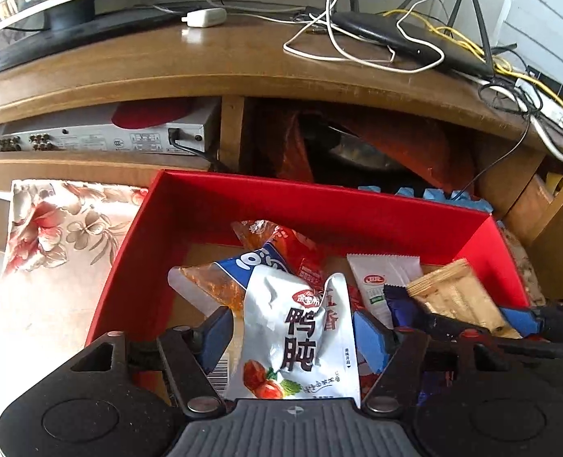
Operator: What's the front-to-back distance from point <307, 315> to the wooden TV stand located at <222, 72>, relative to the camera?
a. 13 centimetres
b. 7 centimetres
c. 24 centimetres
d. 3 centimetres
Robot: b
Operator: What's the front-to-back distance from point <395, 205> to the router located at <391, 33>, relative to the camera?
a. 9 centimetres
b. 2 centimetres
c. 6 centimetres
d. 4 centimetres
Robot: a
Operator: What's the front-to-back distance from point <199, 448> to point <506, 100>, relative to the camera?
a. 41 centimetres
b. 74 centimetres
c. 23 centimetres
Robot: c
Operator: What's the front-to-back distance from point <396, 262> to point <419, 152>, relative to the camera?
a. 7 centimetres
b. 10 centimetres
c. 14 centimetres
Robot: b
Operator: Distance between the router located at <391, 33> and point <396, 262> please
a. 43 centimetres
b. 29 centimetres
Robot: b
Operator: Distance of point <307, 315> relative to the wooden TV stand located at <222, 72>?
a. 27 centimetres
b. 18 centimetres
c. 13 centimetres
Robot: b
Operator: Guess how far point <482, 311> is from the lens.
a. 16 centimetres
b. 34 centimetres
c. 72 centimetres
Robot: a
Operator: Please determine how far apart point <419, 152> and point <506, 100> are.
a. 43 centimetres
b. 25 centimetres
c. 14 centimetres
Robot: c
